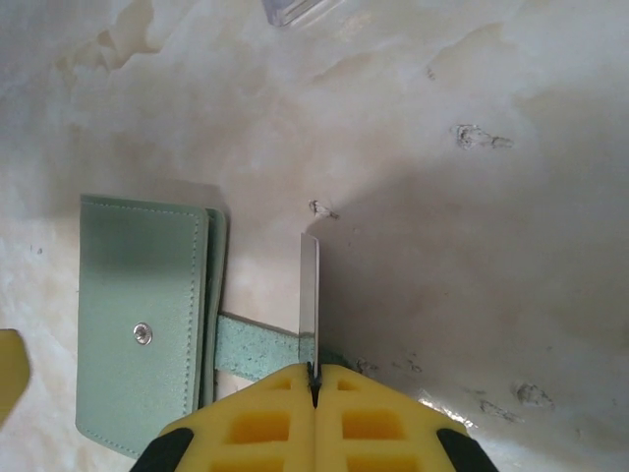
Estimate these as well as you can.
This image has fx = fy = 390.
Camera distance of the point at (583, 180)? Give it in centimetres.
It's 9.6 centimetres away.
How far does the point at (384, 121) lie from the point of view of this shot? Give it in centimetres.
12.0 centimetres, roughly.
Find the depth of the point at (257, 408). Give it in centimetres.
That's 7.1 centimetres.
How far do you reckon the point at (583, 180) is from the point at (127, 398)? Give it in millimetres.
178 millimetres
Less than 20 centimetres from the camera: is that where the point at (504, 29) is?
yep
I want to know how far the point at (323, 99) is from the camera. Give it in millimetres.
I'd estimate 129 millimetres.
